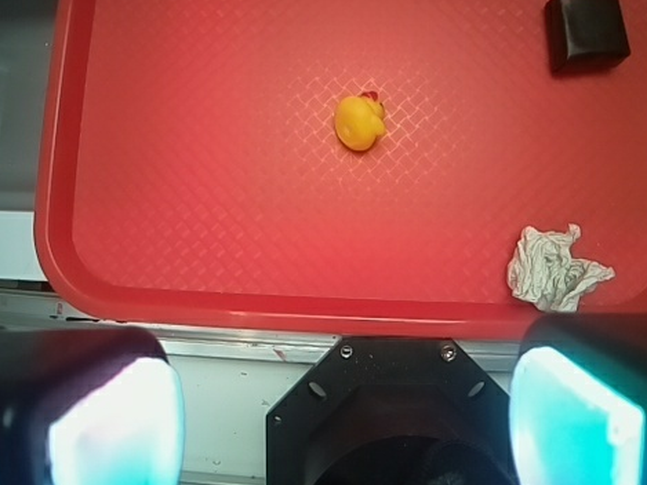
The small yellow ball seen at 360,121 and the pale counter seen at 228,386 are 7 in apart.
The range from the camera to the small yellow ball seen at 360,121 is 11 in.
